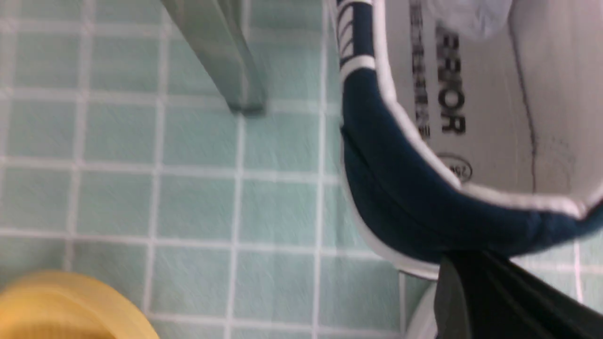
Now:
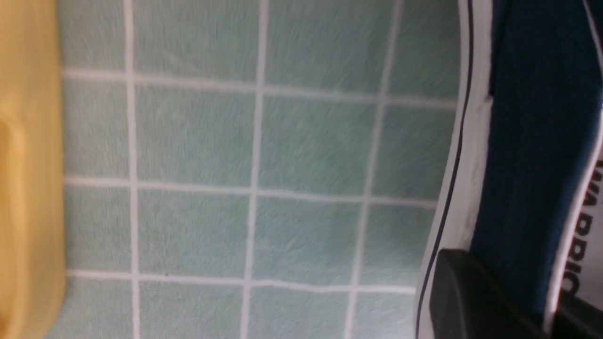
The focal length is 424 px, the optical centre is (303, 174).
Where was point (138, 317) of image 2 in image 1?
out of view
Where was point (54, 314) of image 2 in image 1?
out of view
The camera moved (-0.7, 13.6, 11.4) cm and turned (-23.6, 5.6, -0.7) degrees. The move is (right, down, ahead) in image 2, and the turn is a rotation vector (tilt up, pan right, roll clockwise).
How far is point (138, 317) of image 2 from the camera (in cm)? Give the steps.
Match in image 1: out of view, so can't triangulate
Depth by eye: about 18.6 cm
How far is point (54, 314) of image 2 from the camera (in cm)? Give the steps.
Match in image 1: out of view, so can't triangulate
Depth by eye: about 17.5 cm
